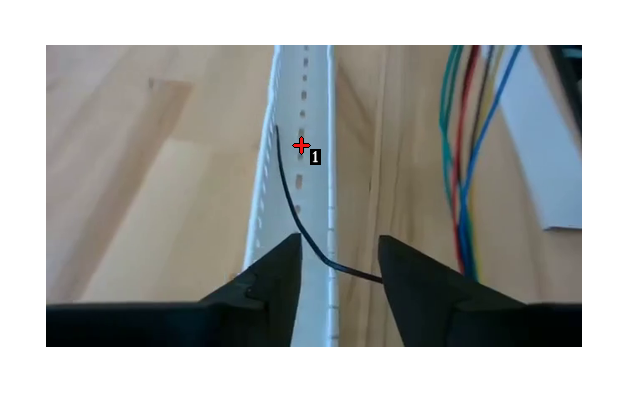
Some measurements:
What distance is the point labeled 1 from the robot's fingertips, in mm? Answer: 153
